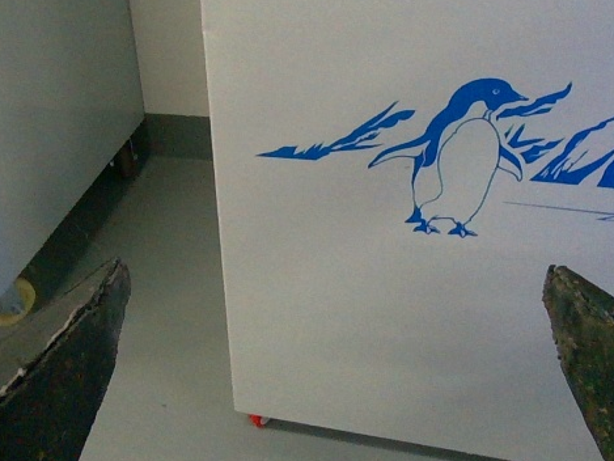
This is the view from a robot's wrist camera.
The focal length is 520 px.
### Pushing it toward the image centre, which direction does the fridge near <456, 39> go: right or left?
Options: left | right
left

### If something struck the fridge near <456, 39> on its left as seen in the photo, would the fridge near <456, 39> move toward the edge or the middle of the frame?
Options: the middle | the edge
the edge

